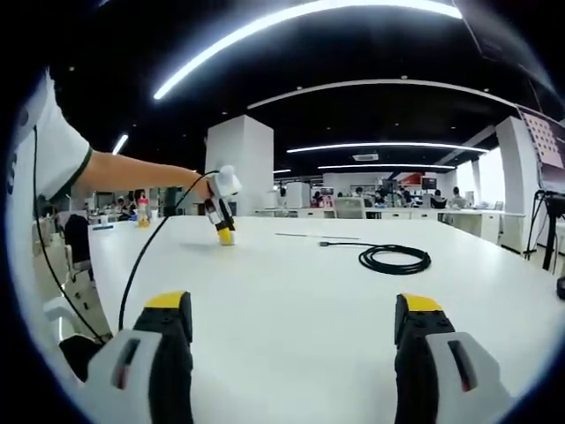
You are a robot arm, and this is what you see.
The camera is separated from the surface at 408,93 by 221.4 cm.
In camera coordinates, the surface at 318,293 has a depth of 22.5 cm.
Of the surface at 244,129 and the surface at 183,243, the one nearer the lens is the surface at 183,243.
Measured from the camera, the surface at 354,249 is 43.6 cm away.
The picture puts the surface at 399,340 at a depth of 7.1 cm.
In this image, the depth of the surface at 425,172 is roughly 487.2 cm.
